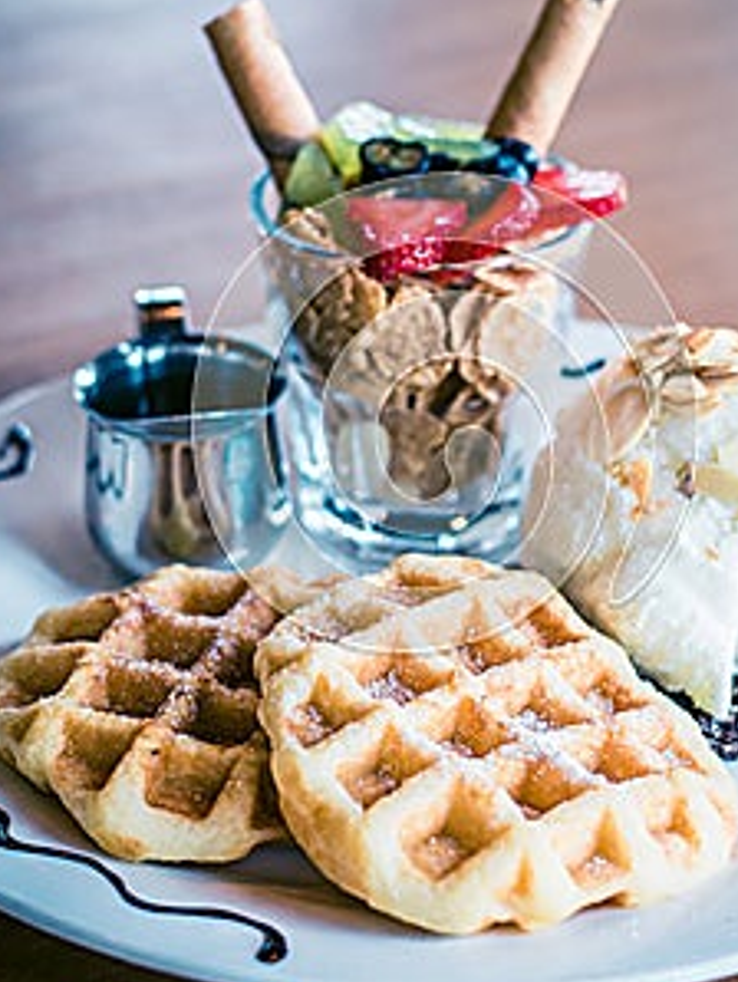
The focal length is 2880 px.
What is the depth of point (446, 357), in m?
0.61
